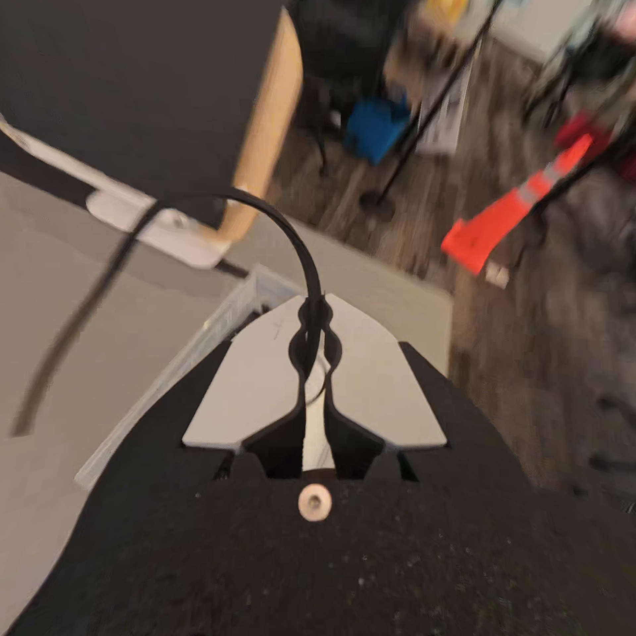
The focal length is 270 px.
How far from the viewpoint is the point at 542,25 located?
4.121 metres

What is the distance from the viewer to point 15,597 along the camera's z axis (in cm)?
25.1

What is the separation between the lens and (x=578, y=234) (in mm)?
2263

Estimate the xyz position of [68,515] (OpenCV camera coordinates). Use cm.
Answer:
(-26.4, 20.9, 28.3)

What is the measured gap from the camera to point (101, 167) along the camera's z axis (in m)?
0.309

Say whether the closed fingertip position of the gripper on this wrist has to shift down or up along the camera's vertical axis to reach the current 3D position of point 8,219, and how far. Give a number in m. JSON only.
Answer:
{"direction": "up", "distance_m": 0.136}

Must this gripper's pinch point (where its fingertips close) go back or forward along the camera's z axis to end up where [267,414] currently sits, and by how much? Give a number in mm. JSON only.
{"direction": "back", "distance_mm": 74}

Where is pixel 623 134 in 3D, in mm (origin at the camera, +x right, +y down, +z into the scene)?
(1979, -1190, 1728)

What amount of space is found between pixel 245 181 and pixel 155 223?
25.0 cm

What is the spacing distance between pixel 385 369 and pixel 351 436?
0.024 meters

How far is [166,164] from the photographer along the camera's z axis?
0.978ft

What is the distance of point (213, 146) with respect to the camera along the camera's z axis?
0.284 meters

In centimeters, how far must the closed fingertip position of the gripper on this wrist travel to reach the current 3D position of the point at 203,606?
11.8

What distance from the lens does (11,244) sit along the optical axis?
380mm

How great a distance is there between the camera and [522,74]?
3.859m

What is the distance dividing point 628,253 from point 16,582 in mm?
3773

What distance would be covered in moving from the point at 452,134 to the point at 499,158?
1.115m

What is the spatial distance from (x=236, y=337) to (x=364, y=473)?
27.5 centimetres

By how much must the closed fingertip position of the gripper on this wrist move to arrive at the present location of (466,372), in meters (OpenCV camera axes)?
(0.746, 0.285, 1.196)

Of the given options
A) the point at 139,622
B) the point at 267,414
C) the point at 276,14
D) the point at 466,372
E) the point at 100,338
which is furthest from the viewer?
the point at 466,372

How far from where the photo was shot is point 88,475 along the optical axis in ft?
0.753

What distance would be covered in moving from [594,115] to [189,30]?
537.7cm

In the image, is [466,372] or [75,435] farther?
[466,372]

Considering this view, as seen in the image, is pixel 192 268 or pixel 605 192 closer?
pixel 192 268

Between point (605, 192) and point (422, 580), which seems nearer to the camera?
point (422, 580)

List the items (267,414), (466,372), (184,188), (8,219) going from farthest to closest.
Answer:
(466,372) → (8,219) → (184,188) → (267,414)

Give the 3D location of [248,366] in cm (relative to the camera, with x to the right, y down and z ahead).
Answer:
(-2.2, 1.5, 8.4)
